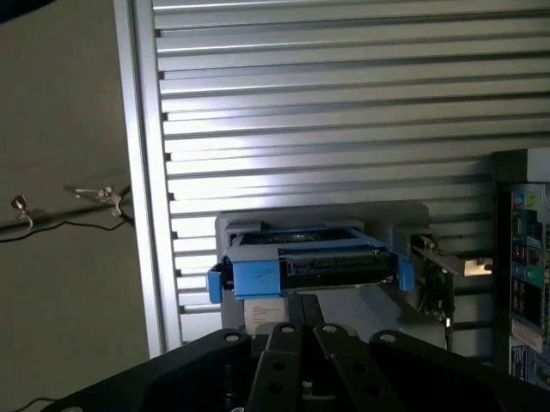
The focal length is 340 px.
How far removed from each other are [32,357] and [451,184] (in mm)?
1568

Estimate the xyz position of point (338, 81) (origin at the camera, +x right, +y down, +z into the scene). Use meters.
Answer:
(0.063, -0.129, 0.338)

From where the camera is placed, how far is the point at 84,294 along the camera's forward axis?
124.7 centimetres

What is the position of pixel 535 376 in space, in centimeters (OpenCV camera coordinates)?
(26.4, 16.9, 33.9)

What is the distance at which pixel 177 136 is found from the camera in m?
0.343

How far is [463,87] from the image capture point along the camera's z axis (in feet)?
1.113

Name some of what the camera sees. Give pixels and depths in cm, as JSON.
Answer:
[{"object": "disk", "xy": [304, 266], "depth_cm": 19.5}]

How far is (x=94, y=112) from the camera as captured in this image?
1204mm

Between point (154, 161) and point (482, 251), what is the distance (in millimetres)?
356

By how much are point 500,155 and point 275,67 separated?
0.237 m

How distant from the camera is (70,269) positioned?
4.065 feet

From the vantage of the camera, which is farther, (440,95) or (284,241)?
(440,95)

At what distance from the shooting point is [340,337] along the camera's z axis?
103mm

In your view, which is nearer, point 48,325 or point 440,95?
point 440,95

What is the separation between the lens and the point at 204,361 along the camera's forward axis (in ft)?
0.297

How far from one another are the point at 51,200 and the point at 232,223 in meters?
1.194

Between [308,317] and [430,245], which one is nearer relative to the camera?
[308,317]

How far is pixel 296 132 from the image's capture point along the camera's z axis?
342 mm
